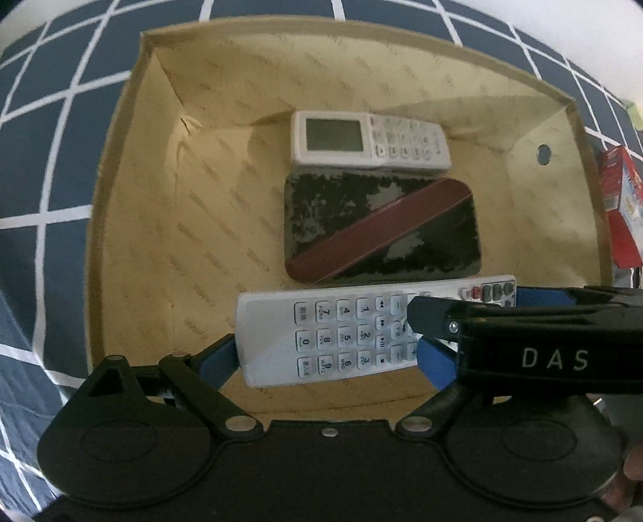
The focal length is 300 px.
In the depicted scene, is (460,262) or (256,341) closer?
(256,341)

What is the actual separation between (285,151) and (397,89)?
96 millimetres

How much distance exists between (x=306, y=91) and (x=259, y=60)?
0.046m

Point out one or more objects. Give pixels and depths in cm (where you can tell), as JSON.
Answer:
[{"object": "navy cloth", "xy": [44, 169]}, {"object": "red carton", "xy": [621, 209]}, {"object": "cardboard box", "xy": [121, 169]}, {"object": "long white remote", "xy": [346, 333], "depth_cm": 13.5}, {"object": "smaller white remote", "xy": [368, 139], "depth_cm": 20.0}]

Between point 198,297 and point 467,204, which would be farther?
point 467,204

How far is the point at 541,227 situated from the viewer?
0.732 feet

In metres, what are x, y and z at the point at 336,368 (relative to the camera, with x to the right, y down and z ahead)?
(0.003, 0.048, 0.133)

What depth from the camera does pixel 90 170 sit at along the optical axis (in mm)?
169

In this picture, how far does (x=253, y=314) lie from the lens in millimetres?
127

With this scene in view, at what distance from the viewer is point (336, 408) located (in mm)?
195

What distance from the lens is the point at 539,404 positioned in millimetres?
56

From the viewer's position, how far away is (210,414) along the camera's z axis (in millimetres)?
61

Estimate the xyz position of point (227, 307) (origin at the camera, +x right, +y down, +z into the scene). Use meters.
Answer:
(-0.064, 0.026, 0.178)

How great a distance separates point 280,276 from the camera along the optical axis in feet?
0.603

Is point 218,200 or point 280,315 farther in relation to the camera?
point 218,200

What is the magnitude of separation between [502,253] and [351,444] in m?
0.220

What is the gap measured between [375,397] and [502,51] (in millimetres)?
432

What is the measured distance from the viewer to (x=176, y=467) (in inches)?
1.61
